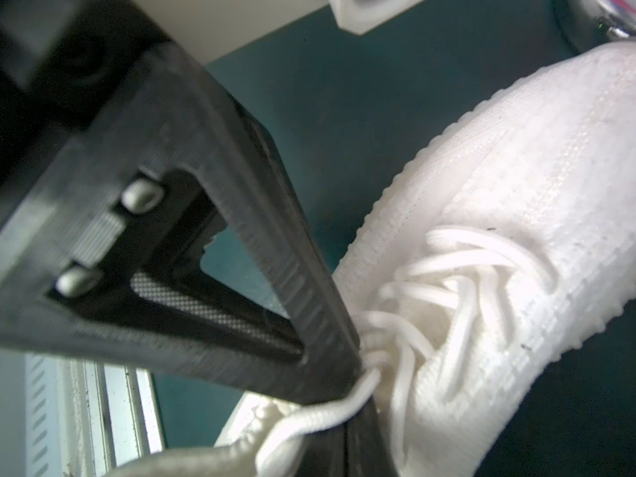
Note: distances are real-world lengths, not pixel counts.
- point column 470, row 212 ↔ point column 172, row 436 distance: 20.4 cm
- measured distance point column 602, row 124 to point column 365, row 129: 11.6 cm
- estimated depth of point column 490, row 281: 8.5 cm
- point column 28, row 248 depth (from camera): 5.7 cm
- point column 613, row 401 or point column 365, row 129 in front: point column 613, row 401
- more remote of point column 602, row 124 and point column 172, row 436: point column 172, row 436
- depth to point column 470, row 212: 10.1 cm
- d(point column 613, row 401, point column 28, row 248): 17.7 cm
